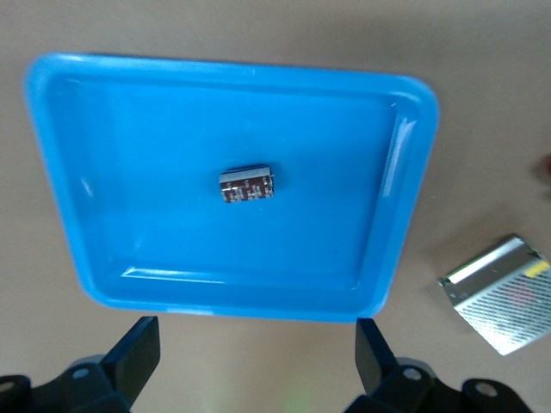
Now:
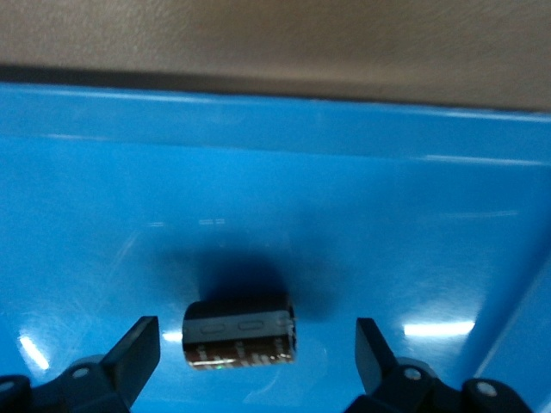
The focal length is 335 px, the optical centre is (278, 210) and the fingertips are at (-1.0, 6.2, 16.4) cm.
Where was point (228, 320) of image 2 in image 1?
[242, 172]
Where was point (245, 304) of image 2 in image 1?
[249, 167]
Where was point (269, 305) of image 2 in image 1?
[260, 166]
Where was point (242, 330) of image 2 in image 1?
[248, 175]
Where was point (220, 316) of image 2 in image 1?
[238, 171]
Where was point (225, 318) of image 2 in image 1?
[241, 171]
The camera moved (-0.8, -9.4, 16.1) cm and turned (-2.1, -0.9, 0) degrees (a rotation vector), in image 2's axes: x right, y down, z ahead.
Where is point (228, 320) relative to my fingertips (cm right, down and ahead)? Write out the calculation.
Match in image 1: (242, 172)
Lens distortion: small
Corrected for the turn = (242, 172) rotated by (2.1, 0.9, 0) degrees = (247, 160)
Parallax in y = 160 − 320 = -160 px
Pixels from centre = 160 − 210 = -50 px
Depth = (focal length × move down − pixels from centre × move ahead) / parallax = (335 × (-9.4) − (-50) × 16.1) / (-160) = (-3149 − (-805)) / (-160) = -2344 / (-160) = 14.7 cm
Right of the camera = (x − centre x) × depth / focal length = (228 − 278) × 14.7 / 335 = -2.2 cm
Down from the camera = (y − centre y) × depth / focal length = (320 − 210) × 14.7 / 335 = 4.8 cm
Offset = (right, down, depth) − fingertips = (-2.2, 4.8, 14.7) − (-1.0, 6.2, 16.4) = (-1.2, -1.4, -1.7) cm
Between the fingers? maybe
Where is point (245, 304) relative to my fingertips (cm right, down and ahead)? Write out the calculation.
Match in image 1: (249, 167)
Lens distortion: small
Corrected for the turn = (249, 167) rotated by (2.1, 0.9, 0) degrees = (254, 155)
Parallax in y = 155 − 304 = -149 px
Pixels from centre = 155 − 210 = -55 px
Depth = (focal length × move down − pixels from centre × move ahead) / parallax = (335 × (-9.4) − (-55) × 16.1) / (-149) = (-3149 − (-885.5)) / (-149) = -2263.5 / (-149) = 15.2 cm
Right of the camera = (x − centre x) × depth / focal length = (245 − 278) × 15.2 / 335 = -1.5 cm
Down from the camera = (y − centre y) × depth / focal length = (304 − 210) × 15.2 / 335 = 4.3 cm
Offset = (right, down, depth) − fingertips = (-1.5, 4.3, 15.2) − (-1.0, 6.2, 16.4) = (-0.5, -1.9, -1.2) cm
Between the fingers? no
